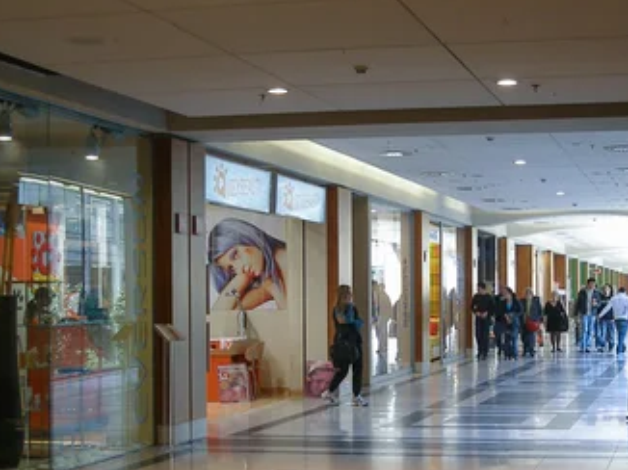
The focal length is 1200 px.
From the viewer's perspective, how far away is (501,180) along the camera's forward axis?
1747cm

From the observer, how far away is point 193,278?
11.4 metres

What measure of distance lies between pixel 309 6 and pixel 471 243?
1855cm

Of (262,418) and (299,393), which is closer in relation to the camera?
(262,418)

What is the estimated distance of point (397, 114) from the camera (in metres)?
10.4

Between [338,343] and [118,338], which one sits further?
[338,343]

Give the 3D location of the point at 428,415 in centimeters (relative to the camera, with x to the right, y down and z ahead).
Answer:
(125, 197, 1297)

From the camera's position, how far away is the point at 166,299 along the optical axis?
1091 cm

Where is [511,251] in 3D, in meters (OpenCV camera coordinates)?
(4.95, 0.40, 29.84)

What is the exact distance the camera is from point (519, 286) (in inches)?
1237

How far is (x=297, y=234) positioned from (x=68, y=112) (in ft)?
21.9

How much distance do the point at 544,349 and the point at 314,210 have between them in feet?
42.5

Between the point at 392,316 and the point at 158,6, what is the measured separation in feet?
45.4

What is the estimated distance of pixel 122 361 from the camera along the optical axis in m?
10.5

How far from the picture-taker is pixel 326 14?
6.69 meters

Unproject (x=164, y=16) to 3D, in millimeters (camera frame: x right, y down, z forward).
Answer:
(-818, -1201, 6758)

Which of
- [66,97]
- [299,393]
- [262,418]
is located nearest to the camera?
[66,97]

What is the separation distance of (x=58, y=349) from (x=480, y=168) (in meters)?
7.82

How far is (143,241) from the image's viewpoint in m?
10.9

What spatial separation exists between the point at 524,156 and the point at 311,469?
6646 millimetres

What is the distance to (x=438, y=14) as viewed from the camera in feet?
22.0

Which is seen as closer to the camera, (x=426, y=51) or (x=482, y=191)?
(x=426, y=51)

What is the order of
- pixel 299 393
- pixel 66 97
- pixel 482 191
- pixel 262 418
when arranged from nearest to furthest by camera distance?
1. pixel 66 97
2. pixel 262 418
3. pixel 299 393
4. pixel 482 191
